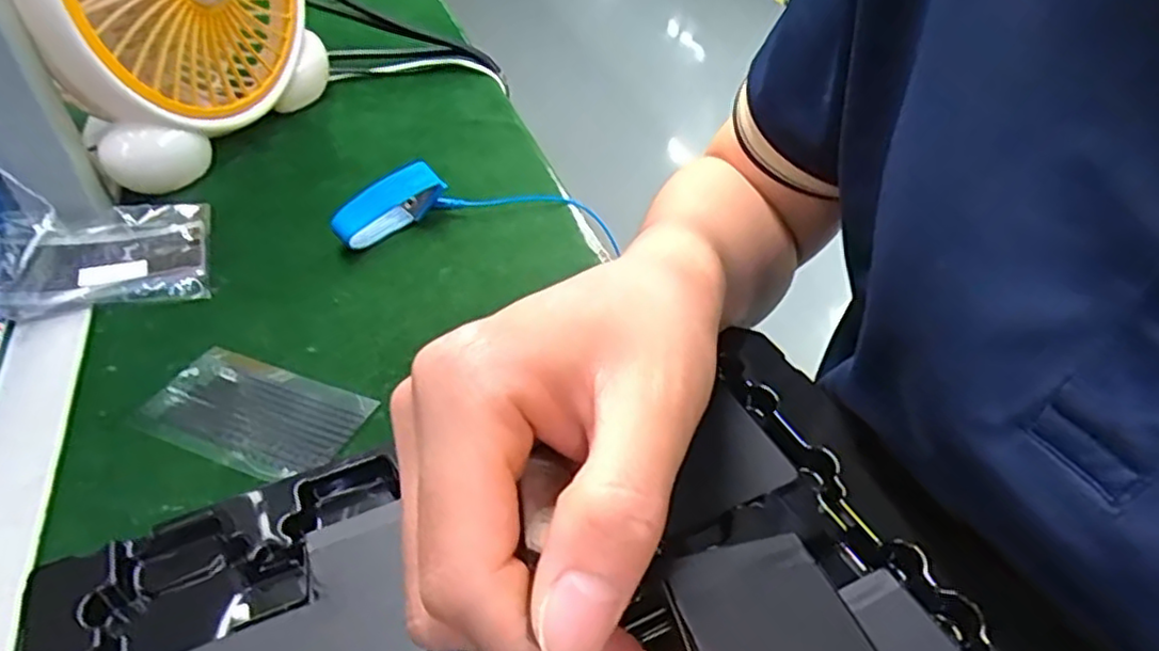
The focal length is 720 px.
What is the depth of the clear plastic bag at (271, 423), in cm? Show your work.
Edge pixels: (136, 424), (378, 402)
Actual size ≈ 11.9 cm
Size in pixels = sqrt((378 - 136)^2 + (424 - 402)^2) = 243 px
Depth = focal length * actual size / size in pixels = 720 * 11.9 / 243 = 35.3 cm
